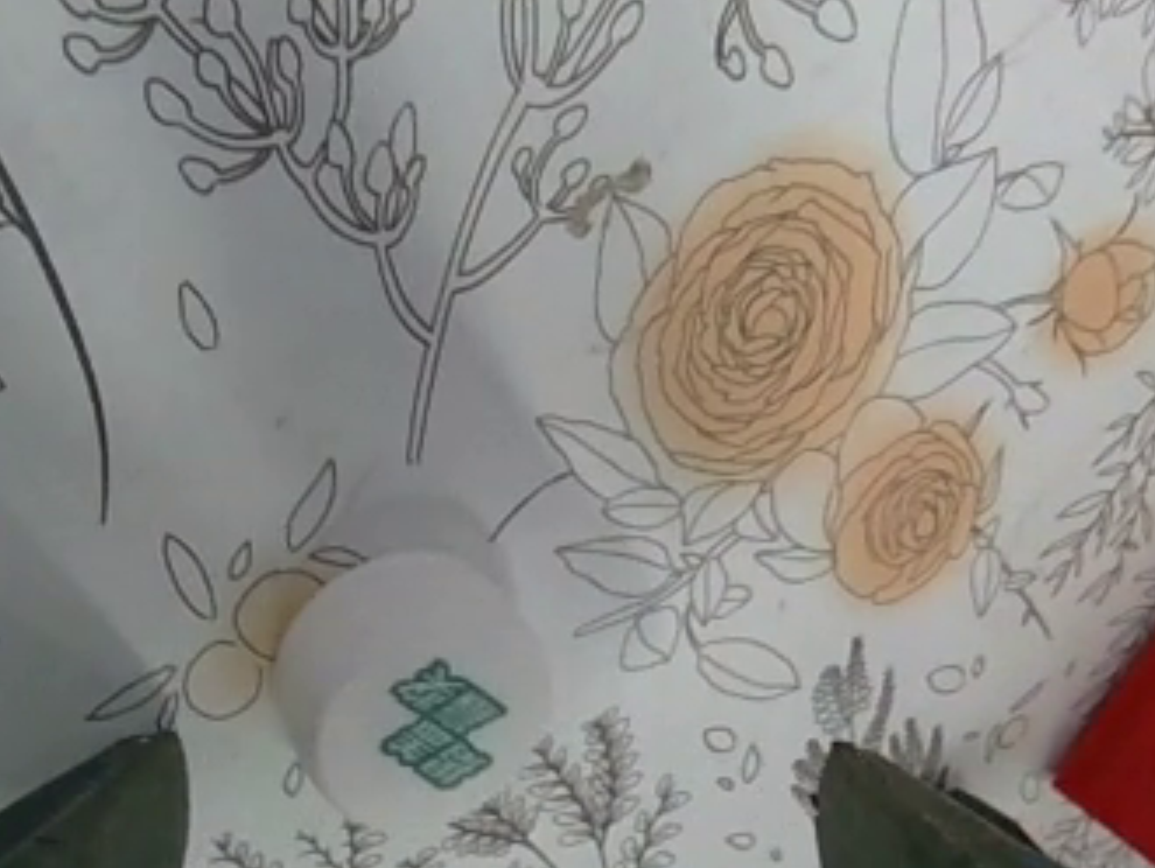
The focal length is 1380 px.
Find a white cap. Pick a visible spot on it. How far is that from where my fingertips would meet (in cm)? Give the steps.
Where the fingertips would meet: pixel (498, 777), depth ≈ 14.9 cm
White cap: pixel (411, 670), depth ≈ 14.7 cm
Forward = object depth − fingertip depth = 14.7 − 14.9 = -0.2 cm
Right of the fingertips ≈ -0.9 cm
Down from the fingertips ≈ -1.2 cm
Total distance = √(forward² + right² + down²) = √((-0.2)² + (-0.9)² + (-1.2)²) = 1.5 cm
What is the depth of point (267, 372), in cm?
13.6
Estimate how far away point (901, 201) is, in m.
0.162
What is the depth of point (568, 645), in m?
0.171
